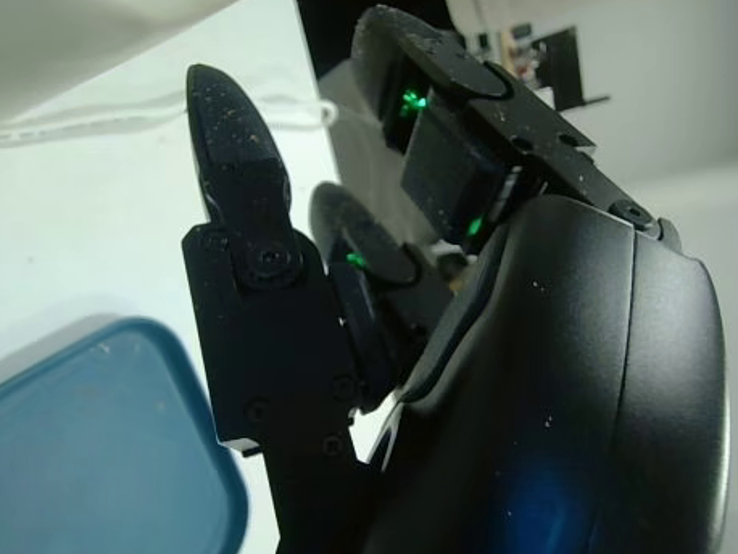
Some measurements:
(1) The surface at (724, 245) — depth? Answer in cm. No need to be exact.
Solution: 283 cm
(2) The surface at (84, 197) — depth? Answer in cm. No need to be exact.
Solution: 25 cm
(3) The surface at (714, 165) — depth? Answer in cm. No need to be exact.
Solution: 298 cm
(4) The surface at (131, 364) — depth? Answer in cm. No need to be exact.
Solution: 26 cm
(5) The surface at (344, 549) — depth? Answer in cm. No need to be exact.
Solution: 7 cm
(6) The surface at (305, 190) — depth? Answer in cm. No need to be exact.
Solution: 46 cm
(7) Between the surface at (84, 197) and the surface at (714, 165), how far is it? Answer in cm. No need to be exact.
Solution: 362 cm
